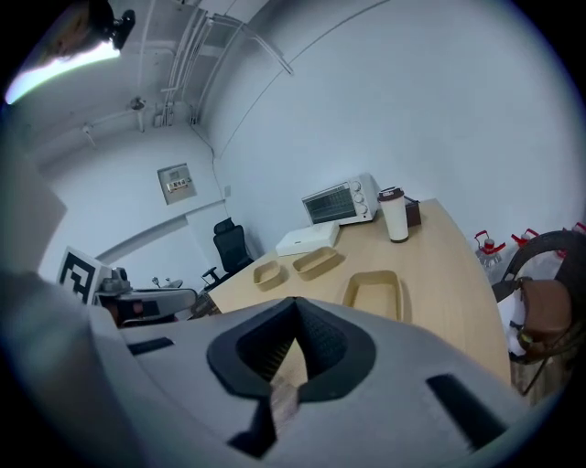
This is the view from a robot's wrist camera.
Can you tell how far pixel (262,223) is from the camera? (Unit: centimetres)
180.6 centimetres
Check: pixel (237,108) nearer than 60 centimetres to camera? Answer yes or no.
no
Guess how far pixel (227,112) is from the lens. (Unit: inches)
54.4 inches
